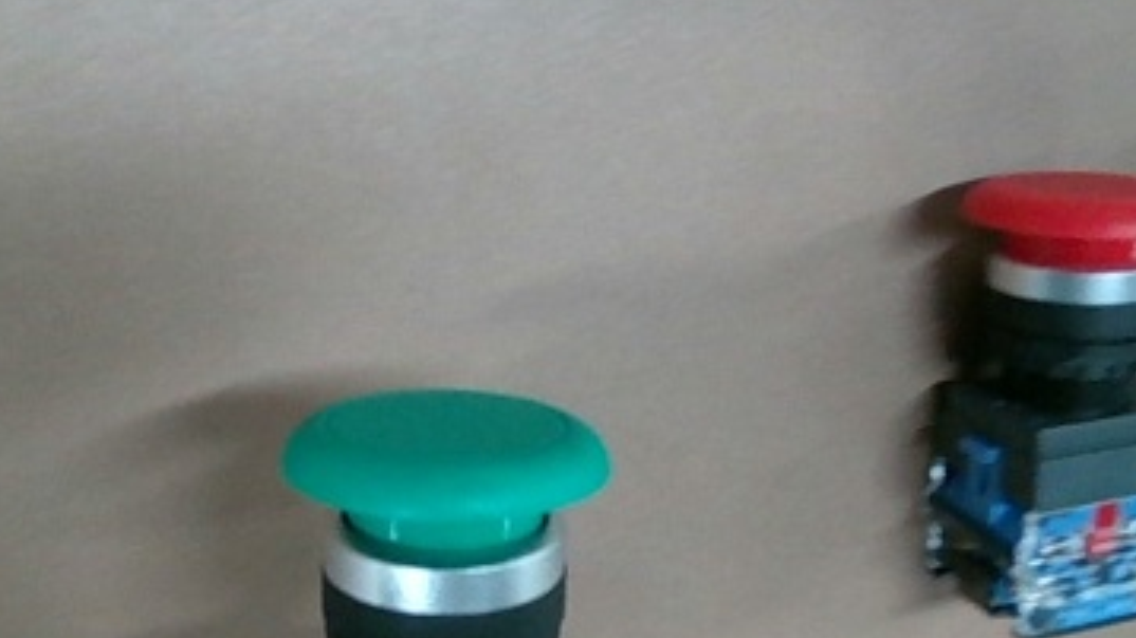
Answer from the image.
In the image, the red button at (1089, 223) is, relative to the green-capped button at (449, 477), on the right.
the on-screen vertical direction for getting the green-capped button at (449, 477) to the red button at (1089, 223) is up
